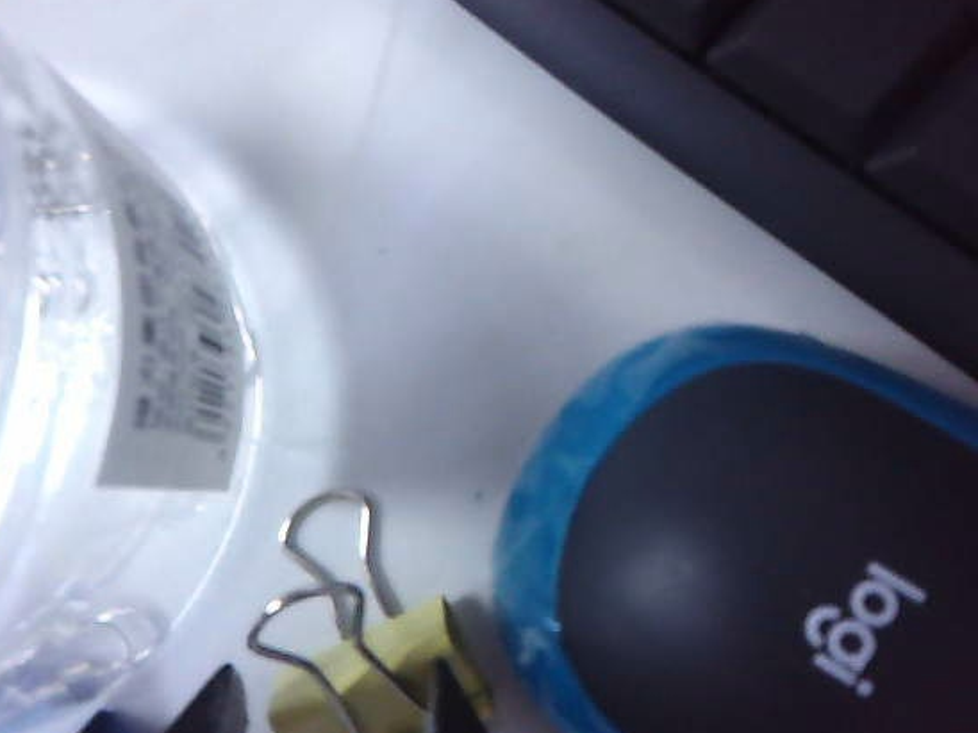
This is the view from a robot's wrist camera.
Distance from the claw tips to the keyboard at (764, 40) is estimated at 9.3 centimeters.
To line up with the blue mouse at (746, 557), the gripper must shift right.
